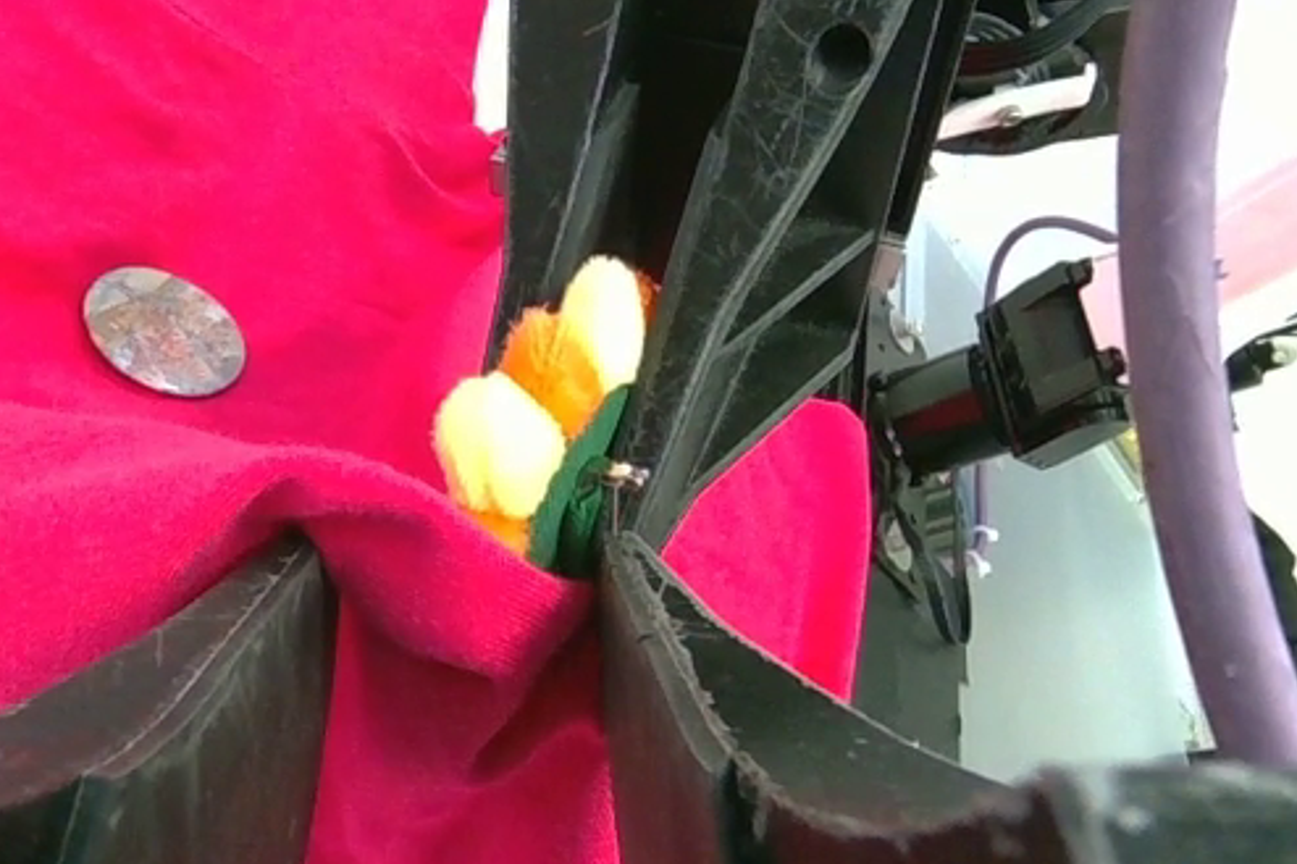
1. In screen terms, is the silver disc up or down from the red cloth at (64, 40)?
down
2. Is the silver disc narrower than a width of 2 centimetres? Reply YES or NO.
NO
